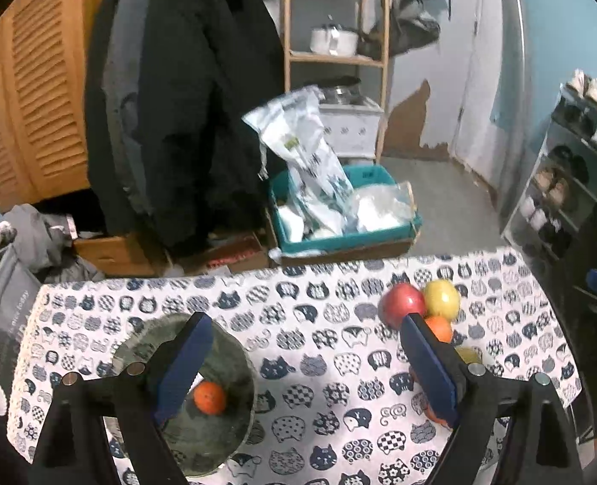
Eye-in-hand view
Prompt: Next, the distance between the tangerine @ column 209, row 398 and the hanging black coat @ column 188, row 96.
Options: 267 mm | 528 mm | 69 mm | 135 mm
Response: 528 mm

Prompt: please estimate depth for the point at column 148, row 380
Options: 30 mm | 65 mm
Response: 65 mm

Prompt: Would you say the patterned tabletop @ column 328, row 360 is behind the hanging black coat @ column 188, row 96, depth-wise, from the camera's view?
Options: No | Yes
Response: No

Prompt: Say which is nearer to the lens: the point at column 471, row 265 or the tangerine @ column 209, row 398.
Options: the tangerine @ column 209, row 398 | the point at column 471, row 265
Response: the tangerine @ column 209, row 398

